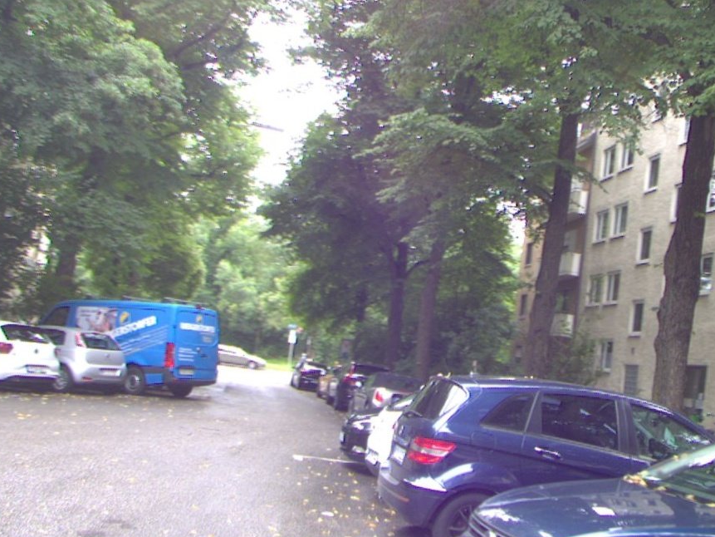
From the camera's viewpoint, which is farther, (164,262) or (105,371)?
(164,262)

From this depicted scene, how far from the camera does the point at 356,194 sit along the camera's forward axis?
35.0m

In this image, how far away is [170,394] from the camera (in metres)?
22.4

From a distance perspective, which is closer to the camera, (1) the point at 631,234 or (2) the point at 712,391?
(2) the point at 712,391

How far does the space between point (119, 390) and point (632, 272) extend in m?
21.2

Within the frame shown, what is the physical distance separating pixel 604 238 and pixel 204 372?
21227 mm

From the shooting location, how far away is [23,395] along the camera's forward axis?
16.6 m

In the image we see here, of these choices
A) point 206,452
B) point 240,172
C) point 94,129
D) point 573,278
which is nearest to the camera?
point 206,452

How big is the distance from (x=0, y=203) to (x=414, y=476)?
18.1 meters

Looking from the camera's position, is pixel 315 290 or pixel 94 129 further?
pixel 315 290

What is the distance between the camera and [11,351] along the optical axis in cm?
1683

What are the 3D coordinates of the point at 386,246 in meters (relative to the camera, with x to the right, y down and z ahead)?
(1.30, -0.87, 35.52)

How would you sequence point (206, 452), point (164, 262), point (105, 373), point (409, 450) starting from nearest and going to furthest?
1. point (409, 450)
2. point (206, 452)
3. point (105, 373)
4. point (164, 262)

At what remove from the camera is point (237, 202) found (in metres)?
41.3

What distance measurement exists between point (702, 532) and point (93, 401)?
14.8 m

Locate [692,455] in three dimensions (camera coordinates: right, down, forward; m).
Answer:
(2.34, 1.25, 5.49)

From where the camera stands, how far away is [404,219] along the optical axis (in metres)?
36.4

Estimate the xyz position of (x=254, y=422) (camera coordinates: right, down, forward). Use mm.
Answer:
(-2140, 3115, 17084)

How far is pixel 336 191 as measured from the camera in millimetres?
36333

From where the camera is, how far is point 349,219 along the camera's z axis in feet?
119

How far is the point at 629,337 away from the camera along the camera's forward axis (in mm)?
31943

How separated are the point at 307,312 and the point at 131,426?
33948mm

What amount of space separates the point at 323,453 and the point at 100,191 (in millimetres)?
15388
